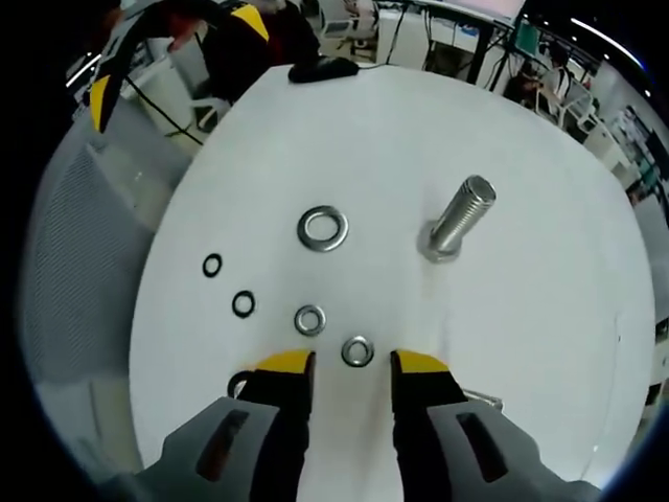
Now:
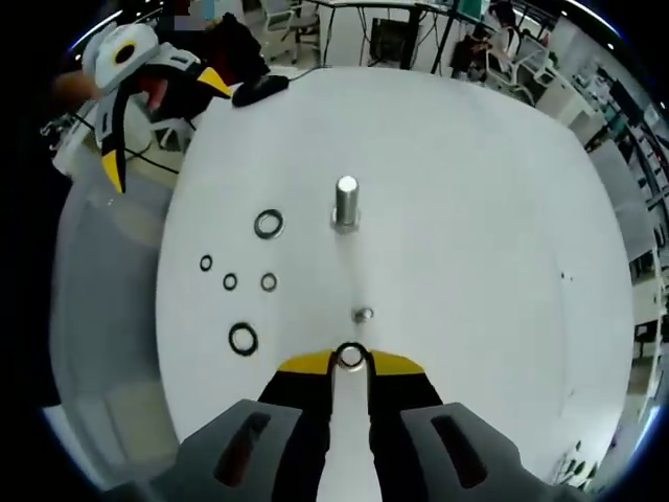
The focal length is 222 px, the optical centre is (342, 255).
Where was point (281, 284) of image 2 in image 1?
[327, 325]
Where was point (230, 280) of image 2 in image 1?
[244, 302]
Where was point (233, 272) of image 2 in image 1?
[251, 290]
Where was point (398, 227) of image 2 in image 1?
[495, 265]
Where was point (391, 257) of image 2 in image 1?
[486, 306]
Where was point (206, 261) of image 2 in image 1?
[213, 263]
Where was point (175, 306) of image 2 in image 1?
[159, 315]
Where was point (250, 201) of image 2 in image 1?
[296, 189]
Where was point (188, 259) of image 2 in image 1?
[189, 254]
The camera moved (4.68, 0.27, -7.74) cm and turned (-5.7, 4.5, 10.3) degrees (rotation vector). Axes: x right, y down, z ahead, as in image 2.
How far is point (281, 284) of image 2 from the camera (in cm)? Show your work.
In image 1: (327, 325)
Lens distortion: small
Corrected for the turn = (327, 325) rotated by (5.7, -4.5, -10.3) degrees = (321, 305)
Shift in x = 321 - 281 = 40 px
Pixels from centre = 321 - 342 = -21 px
Depth = (focal length * move right - pixels from centre * move ahead) / shift = (222 * 4.68 - (-21) * (-7.74)) / 40 = (1038.96 - 162.54) / 40 = 876.42 / 40 = 21.9 cm
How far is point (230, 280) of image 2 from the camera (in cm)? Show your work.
In image 1: (244, 302)
Lens distortion: too large to triangulate
Depth by eye ≈ 21.2 cm
